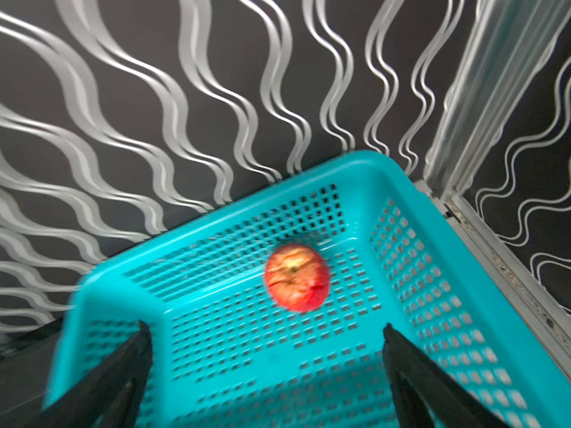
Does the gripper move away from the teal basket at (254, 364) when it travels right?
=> Yes.
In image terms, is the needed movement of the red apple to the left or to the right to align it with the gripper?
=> left
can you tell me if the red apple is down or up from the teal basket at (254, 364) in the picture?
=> up
